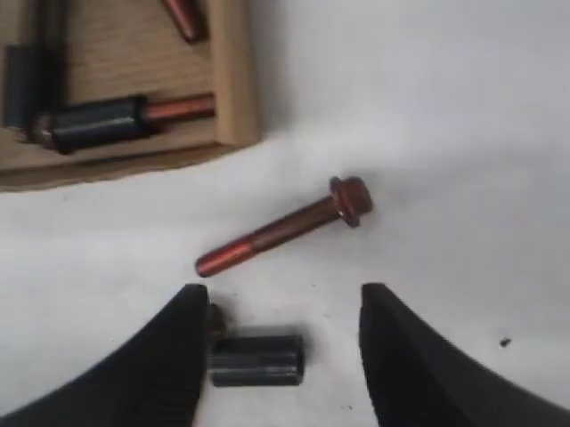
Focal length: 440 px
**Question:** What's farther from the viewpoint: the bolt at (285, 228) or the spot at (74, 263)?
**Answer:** spot at (74, 263)

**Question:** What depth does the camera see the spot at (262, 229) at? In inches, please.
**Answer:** 6.9

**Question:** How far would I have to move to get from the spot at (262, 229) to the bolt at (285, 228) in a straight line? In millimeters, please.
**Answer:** 11

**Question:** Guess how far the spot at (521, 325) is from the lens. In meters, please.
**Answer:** 0.164

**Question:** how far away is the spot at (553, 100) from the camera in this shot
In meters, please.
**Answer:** 0.155

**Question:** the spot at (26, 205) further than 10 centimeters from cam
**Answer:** Yes.

